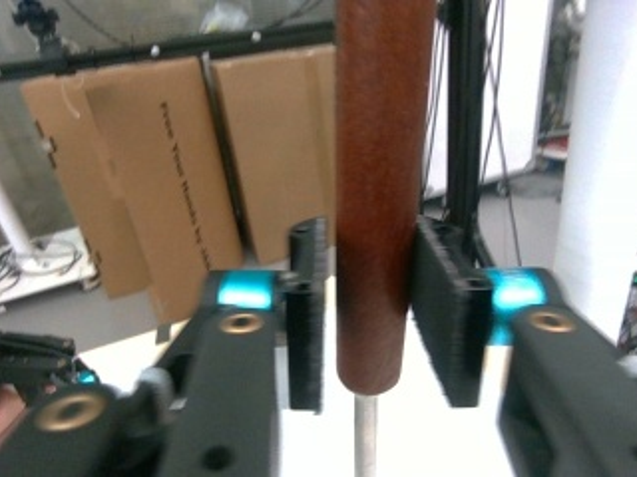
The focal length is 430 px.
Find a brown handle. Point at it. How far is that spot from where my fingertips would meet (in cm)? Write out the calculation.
Where the fingertips would meet: pixel (358, 263), depth: about 11.2 cm
Brown handle: pixel (385, 26), depth: about 7.4 cm
Forward = object depth - fingertip depth = 7.4 - 11.2 = -3.8 cm
Right of the fingertips: about 0.2 cm
Down from the fingertips: about -4.3 cm
Straight-line distance = sqrt(forward^2 + right^2 + down^2) = sqrt((-3.8)^2 + 0.2^2 + (-4.3)^2) = 5.7 cm
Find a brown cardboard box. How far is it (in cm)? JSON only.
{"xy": [275, 86], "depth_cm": 178.2}
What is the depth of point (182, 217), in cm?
161.3
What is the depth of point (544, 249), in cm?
197.9
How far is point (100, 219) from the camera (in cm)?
177.5
